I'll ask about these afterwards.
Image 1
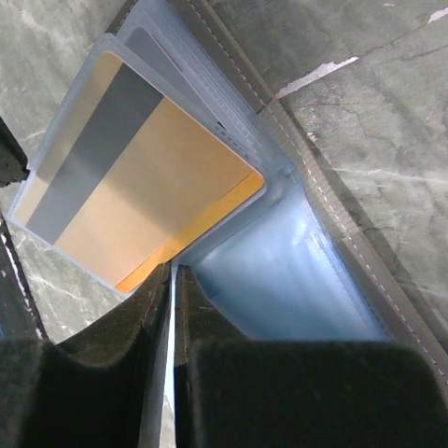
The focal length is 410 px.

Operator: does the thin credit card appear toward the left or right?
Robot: left
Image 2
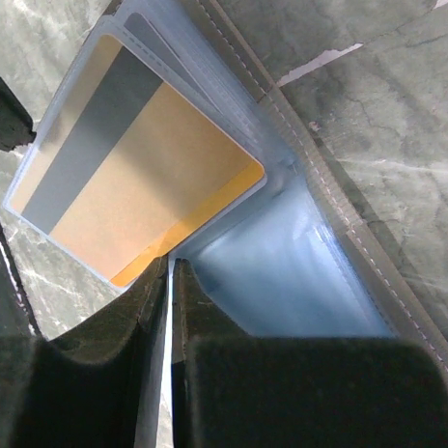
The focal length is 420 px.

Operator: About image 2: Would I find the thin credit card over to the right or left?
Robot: left
